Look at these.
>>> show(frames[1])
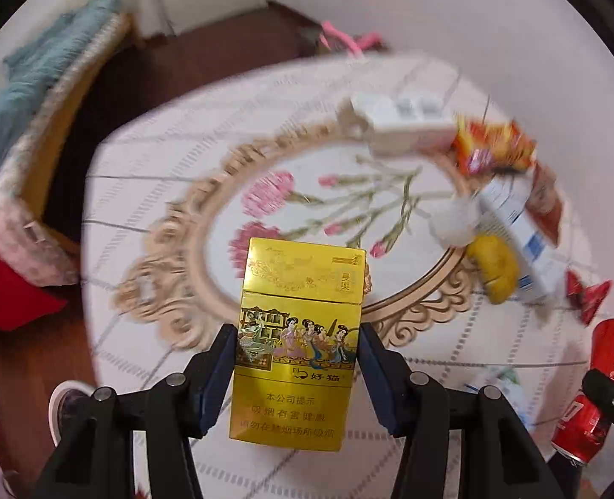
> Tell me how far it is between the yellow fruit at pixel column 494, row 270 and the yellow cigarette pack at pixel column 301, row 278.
It's about 6.3 inches.
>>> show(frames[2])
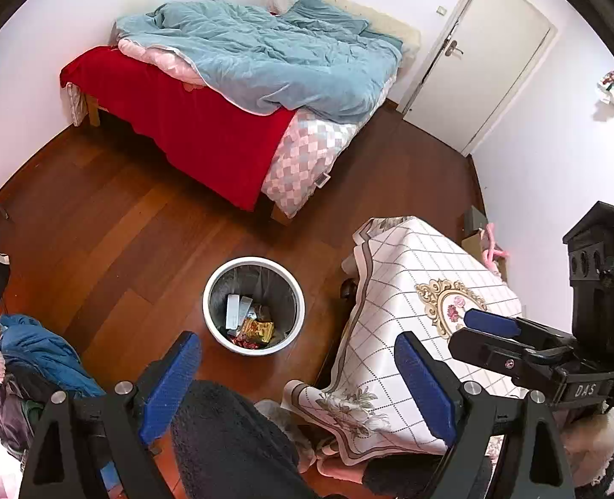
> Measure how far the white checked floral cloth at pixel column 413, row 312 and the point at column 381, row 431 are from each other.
approx 10.3 inches
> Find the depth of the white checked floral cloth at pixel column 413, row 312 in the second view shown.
I'd say 20.8 inches.
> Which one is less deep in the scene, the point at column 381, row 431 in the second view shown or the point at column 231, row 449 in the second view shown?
The point at column 231, row 449 in the second view shown is closest.
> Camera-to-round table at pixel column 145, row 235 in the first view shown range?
I'd say 8.2 inches.
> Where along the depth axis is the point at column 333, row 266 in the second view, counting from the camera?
Looks like 42.1 inches.
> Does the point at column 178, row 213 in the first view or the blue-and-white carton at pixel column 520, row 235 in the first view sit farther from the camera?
The farther one is the point at column 178, row 213 in the first view.
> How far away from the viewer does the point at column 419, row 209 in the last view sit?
The point at column 419, row 209 in the last view sits about 59.1 inches away.
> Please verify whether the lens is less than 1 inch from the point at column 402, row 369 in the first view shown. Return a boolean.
false
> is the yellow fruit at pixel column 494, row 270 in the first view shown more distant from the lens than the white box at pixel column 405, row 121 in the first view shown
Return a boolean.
false
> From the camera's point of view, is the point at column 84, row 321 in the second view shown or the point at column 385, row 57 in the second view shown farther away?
It would be the point at column 385, row 57 in the second view shown.
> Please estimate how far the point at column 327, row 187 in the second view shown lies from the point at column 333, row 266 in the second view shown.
Roughly 18.2 inches.
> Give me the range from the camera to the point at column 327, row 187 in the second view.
Around 51.9 inches.
